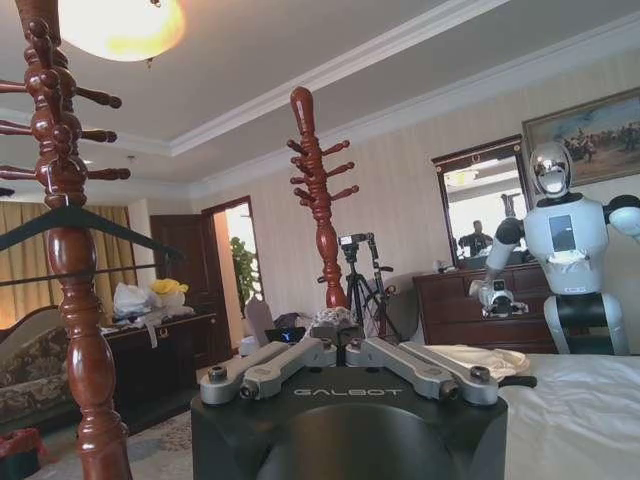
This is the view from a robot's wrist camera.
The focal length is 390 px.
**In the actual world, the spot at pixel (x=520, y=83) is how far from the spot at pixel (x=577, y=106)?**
0.47 m

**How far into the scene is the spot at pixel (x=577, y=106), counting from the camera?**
2.98 m

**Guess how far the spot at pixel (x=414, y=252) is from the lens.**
3.75 m

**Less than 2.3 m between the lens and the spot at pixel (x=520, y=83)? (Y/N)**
N

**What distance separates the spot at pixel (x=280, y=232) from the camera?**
4.71 m

